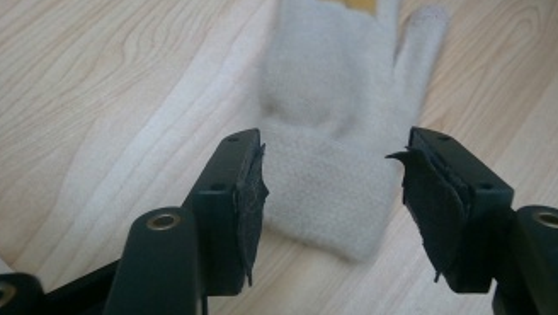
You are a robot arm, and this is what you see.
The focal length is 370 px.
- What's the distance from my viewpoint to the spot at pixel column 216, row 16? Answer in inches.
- 8.8 inches.
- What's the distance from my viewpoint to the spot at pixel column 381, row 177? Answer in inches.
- 7.2 inches.
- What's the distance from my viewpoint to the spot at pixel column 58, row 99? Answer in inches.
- 7.9 inches.
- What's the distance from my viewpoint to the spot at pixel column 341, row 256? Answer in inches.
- 7.0 inches.
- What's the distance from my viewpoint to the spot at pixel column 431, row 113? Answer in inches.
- 8.3 inches.
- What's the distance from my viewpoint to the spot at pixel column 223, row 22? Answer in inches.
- 8.7 inches.
